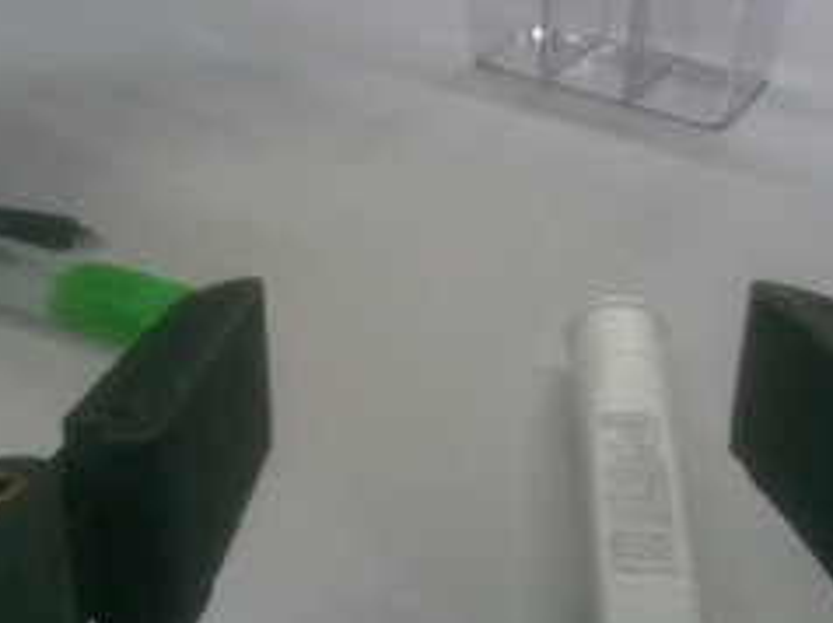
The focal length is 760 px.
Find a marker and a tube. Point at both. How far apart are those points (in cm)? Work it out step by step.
Marker: at (33, 285), depth ≈ 23.8 cm
Tube: at (638, 505), depth ≈ 15.4 cm
Offset in the image plane ≈ 17.3 cm
Depth offset = 23.8 - 15.4 = 8.4 cm
Total distance = √(offset in the image plane² + depth offset²) = √(17.3² + 8.4²) = 19.2 cm
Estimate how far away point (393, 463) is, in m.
0.19
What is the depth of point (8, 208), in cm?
28.1
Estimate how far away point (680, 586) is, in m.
0.14
